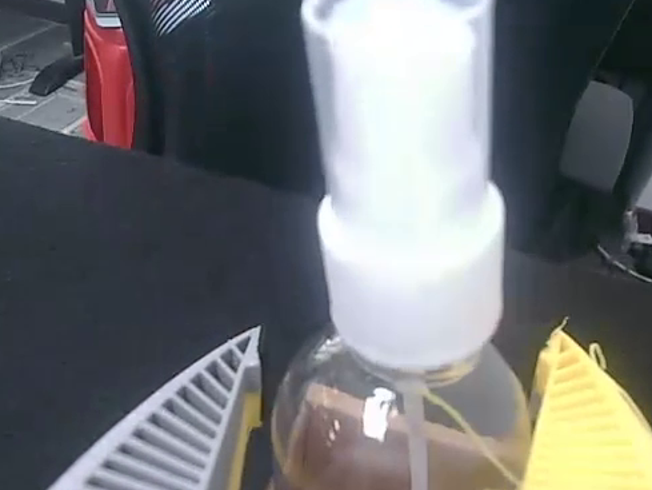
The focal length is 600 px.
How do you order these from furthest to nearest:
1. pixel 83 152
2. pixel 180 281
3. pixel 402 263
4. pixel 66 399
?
pixel 83 152
pixel 180 281
pixel 66 399
pixel 402 263

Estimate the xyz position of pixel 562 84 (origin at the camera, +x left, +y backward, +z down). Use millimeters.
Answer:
(-152, -390, -103)

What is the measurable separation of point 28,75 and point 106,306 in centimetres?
189.6

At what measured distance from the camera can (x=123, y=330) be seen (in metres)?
0.24

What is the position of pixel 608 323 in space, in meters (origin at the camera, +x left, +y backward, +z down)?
(-0.120, -0.255, 0.033)

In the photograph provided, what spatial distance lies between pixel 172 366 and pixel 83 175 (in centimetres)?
13.5

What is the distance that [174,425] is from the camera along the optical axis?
9.6cm

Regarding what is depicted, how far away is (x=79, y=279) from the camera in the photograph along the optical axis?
10.06 inches

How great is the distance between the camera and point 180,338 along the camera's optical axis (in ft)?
0.78

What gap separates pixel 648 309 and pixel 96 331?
231mm

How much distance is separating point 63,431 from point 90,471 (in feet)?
0.44

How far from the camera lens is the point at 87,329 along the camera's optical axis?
23.6 cm

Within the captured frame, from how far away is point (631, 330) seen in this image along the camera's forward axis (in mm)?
253

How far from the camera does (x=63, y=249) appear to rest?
26.9 cm

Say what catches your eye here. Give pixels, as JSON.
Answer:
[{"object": "capped bottle", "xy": [382, 427]}]

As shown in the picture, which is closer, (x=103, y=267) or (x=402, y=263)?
(x=402, y=263)

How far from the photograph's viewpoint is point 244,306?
254 millimetres

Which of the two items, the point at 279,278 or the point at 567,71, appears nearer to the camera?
the point at 279,278
